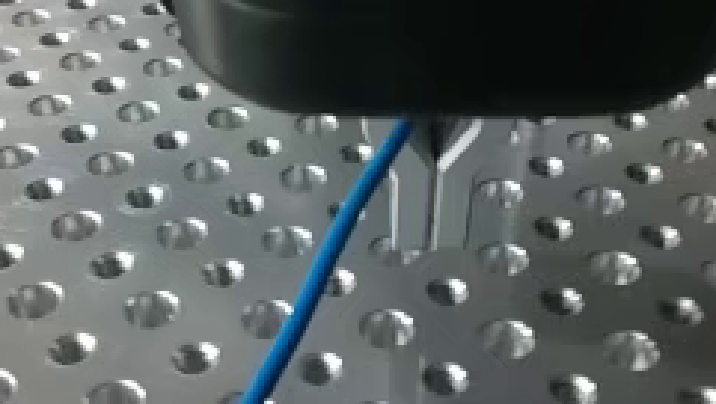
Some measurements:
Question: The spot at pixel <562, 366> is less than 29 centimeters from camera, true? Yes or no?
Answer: yes

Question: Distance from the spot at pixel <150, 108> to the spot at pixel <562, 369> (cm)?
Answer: 11.1 centimeters

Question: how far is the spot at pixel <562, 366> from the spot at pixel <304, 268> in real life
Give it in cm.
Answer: 4.8 centimeters

